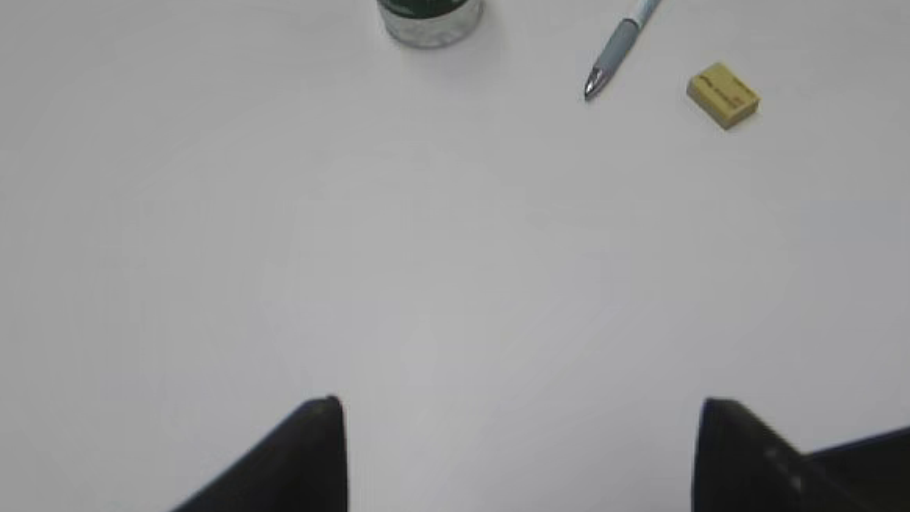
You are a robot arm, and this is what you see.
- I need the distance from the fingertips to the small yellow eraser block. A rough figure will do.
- approx. 326 mm
